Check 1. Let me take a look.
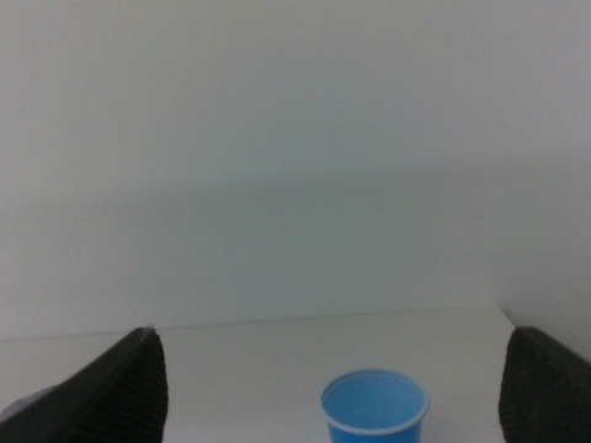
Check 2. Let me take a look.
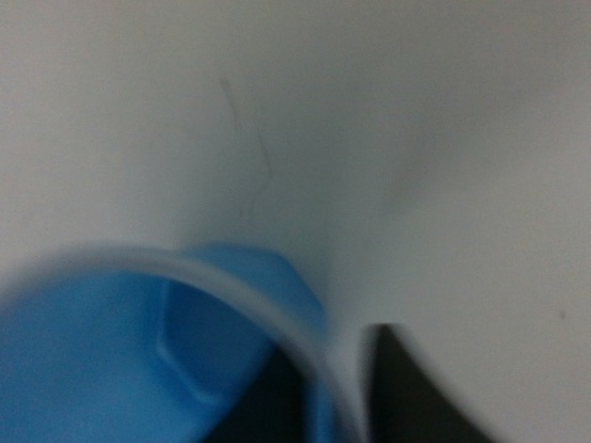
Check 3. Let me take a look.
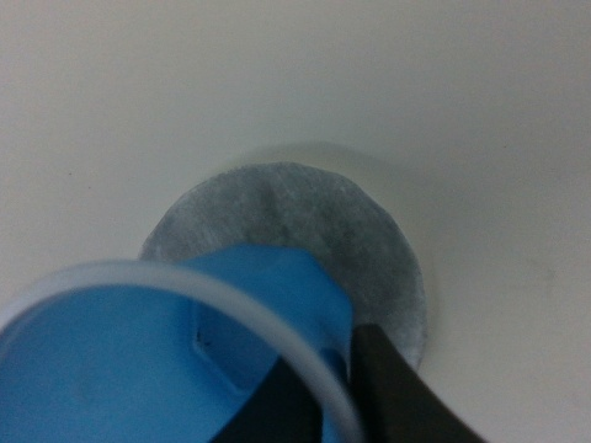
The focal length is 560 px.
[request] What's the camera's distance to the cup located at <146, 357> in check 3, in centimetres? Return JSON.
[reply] {"estimate_cm": 16.2}
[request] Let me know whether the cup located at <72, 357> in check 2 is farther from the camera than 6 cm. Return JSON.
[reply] {"estimate": true}
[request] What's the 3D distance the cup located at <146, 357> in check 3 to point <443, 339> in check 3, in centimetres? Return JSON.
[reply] {"estimate_cm": 8.7}
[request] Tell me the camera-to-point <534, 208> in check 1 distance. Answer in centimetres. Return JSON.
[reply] {"estimate_cm": 62.6}
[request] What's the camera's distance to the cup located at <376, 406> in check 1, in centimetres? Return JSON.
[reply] {"estimate_cm": 38.8}
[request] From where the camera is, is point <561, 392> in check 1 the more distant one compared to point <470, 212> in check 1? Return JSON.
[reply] {"estimate": false}
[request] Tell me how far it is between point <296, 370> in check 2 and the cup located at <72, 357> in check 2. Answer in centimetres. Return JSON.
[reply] {"estimate_cm": 8.8}
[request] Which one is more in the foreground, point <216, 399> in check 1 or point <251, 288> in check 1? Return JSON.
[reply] {"estimate": "point <216, 399> in check 1"}
